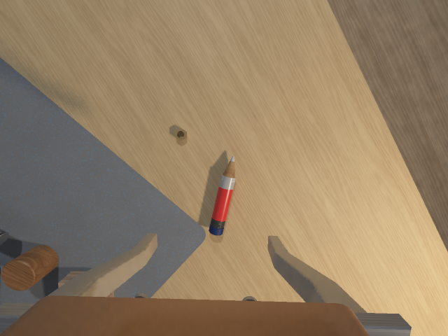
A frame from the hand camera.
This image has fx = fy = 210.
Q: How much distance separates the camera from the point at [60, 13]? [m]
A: 0.24m
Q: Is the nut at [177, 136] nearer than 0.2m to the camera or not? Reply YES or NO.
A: NO
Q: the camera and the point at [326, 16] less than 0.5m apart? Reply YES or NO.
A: YES
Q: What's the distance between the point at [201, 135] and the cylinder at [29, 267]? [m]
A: 0.25m
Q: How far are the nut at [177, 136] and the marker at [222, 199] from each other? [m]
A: 0.09m
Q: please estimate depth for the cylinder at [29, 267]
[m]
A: 0.24m
